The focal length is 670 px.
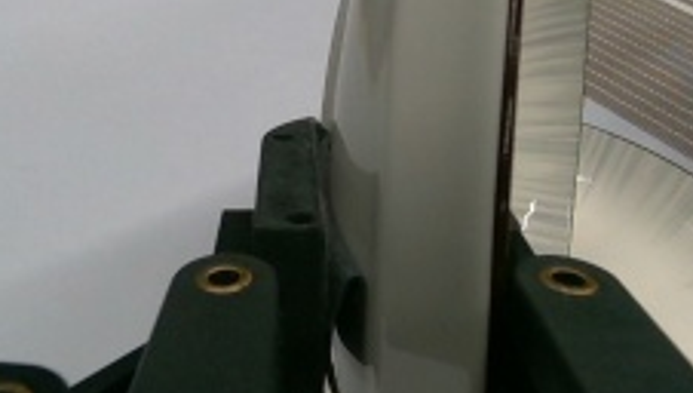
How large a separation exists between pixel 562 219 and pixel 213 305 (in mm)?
181

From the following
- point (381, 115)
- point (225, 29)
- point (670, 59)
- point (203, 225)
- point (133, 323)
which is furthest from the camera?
point (670, 59)

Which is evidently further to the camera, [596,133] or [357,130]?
[596,133]

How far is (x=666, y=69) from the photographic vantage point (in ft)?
1.303

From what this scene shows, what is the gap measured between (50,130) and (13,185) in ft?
0.115

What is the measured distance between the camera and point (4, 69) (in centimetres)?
29.7

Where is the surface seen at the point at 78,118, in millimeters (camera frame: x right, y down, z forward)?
(-118, -34, 282)

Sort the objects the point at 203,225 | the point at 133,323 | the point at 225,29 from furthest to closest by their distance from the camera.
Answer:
the point at 225,29 > the point at 203,225 > the point at 133,323

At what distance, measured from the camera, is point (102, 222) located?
24.4 cm

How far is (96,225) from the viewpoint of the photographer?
24.3 cm

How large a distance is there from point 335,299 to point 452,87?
3.1cm

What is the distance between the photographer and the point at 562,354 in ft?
0.214

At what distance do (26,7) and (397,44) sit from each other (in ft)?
1.084

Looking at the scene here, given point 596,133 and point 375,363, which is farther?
point 596,133

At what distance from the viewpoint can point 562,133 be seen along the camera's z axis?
224mm

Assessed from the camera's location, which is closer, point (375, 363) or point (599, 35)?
point (375, 363)

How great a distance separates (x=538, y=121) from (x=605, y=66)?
0.197 metres

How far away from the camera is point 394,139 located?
73mm

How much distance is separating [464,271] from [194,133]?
0.764 ft

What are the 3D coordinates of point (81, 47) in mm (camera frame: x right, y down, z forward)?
(-133, -74, 319)

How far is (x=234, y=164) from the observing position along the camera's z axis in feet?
0.914

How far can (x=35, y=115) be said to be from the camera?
278 mm

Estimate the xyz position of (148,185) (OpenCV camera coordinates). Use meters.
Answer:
(-0.079, -0.004, 0.261)
